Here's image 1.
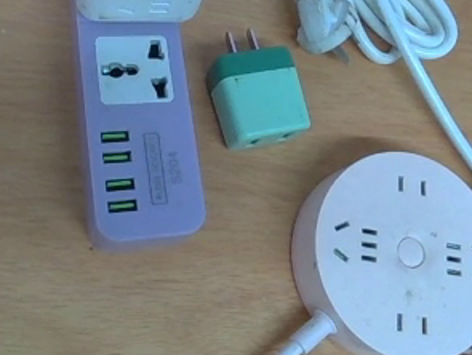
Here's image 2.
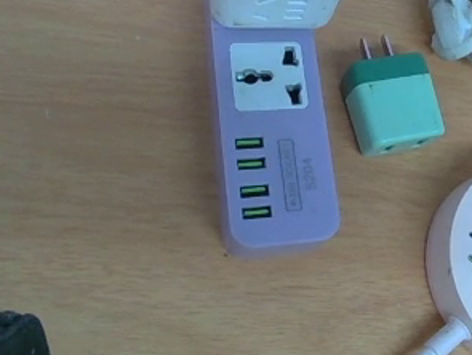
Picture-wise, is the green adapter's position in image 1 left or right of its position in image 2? left
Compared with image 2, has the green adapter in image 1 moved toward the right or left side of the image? left
